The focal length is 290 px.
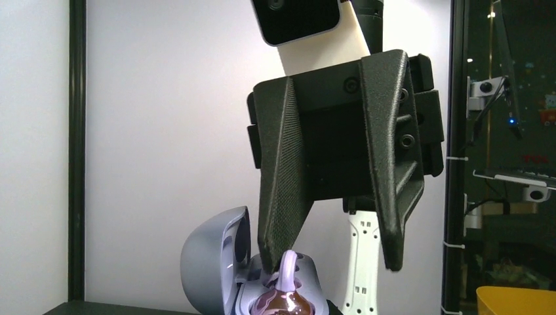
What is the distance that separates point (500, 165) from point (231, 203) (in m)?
0.650

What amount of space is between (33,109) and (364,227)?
81.7cm

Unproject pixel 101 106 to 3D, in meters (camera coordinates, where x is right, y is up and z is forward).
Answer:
(-0.508, 0.151, 0.806)

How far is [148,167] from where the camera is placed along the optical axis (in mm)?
784

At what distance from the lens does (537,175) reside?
54.7cm

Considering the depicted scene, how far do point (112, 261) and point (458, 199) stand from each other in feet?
3.041

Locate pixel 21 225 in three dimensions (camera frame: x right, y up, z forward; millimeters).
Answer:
(-622, -158, 678)

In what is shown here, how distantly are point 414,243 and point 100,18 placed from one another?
3.416 feet

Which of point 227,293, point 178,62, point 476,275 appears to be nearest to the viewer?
point 227,293

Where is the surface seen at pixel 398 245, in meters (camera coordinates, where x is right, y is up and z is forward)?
(0.035, -0.025, 0.084)

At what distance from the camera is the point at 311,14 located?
0.459ft

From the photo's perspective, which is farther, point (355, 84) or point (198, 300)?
point (355, 84)

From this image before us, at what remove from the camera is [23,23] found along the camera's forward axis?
66.8 cm

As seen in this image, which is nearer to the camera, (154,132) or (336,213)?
(336,213)

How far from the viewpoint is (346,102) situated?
0.134 metres

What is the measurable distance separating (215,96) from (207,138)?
11.4 cm

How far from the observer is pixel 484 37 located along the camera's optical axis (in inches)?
25.48

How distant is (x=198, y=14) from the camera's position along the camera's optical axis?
0.760 metres

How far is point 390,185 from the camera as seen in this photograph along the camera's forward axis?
88 mm

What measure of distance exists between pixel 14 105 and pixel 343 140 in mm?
834

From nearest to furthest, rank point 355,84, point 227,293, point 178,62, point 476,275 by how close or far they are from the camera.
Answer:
point 227,293, point 355,84, point 476,275, point 178,62

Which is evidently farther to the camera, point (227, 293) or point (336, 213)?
point (336, 213)

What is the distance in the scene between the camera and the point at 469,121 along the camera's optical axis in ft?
2.147
